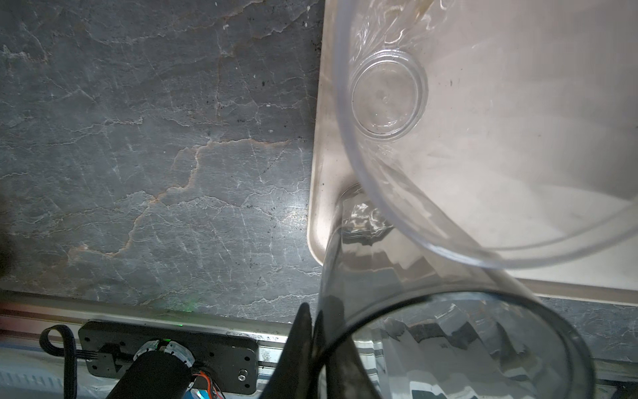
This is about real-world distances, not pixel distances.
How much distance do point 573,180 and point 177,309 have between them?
39.3 cm

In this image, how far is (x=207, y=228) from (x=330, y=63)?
0.175 metres

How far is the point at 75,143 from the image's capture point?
19.7 centimetres

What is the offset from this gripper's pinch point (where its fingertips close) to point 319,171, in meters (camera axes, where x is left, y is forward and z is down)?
(-0.001, 0.096, -0.065)

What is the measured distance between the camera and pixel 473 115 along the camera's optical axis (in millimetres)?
173

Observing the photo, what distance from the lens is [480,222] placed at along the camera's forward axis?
0.198 metres

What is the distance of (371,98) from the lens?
17.3 cm

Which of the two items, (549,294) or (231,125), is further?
(549,294)

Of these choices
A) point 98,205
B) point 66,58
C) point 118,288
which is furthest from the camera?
point 118,288

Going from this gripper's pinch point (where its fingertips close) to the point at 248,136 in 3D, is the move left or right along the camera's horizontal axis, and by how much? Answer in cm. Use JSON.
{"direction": "left", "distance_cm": 5.9}

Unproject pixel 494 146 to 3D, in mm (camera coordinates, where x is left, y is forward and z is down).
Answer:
(-141, 179, -32)

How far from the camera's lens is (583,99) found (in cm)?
16.8

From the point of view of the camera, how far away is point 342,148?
7.24 inches

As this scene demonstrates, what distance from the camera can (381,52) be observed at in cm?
16.4

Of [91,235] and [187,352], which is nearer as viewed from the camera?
[91,235]

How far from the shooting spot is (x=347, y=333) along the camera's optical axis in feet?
0.222

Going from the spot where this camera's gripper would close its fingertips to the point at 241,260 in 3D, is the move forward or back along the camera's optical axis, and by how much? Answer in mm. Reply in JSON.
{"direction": "forward", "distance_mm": 129}

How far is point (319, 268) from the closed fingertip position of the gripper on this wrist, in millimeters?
129

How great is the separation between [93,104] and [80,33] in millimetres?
49

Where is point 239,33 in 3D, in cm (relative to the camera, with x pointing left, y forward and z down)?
(6.0, 16.7, -10.9)

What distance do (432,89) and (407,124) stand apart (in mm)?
29

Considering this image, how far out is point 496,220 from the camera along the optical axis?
197 mm

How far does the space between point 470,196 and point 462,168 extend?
2.6 centimetres

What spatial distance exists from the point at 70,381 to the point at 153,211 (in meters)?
0.138

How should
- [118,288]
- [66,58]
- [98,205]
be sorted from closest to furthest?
[66,58], [98,205], [118,288]

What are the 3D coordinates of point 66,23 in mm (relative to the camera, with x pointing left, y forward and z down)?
(193, 170, -118)
